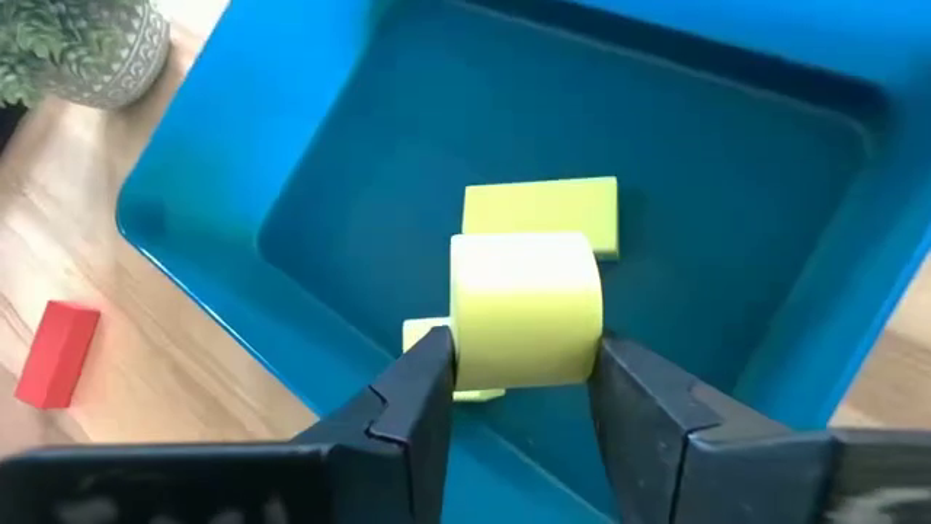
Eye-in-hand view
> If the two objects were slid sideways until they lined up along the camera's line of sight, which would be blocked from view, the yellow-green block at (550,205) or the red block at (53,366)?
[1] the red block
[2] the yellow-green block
[1] the red block
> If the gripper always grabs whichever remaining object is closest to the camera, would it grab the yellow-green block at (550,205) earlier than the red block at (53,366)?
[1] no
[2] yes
[2] yes
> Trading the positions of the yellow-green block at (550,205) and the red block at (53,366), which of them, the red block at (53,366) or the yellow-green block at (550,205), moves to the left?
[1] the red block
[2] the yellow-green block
[2] the yellow-green block
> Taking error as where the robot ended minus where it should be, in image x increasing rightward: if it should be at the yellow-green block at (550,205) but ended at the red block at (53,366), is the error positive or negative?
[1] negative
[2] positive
[1] negative
